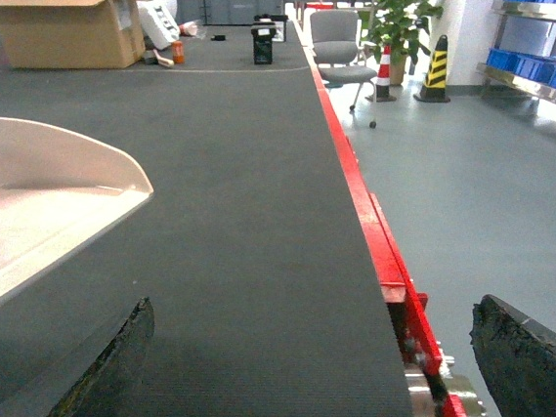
Distance of the surface at column 248, row 351 from the lens in centimetres? Reply in plain English.

Depth: 36.4 centimeters.

Estimate the distance between the camera and the surface at column 138, row 45. (Unit: centimetres) Reply in plain English.

Estimated at 168.7 centimeters.

Please tell me the depth of the surface at column 323, row 108 as seen from the camera. (Unit: centimetres) Reply in plain English.

The camera is 105.3 centimeters from the surface at column 323, row 108.

Is the surface at column 244, row 124 located more distant from the camera compared to the surface at column 332, row 190? Yes or no?

Yes.

How far is it from the surface at column 332, row 190 over to the surface at column 138, row 45 in centimetres? Reply in plain English.

About 142.7 centimeters.

Estimate the distance between the camera and the surface at column 359, row 377. (Unit: centimetres) Reply in plain English.

Around 34.1 centimeters.

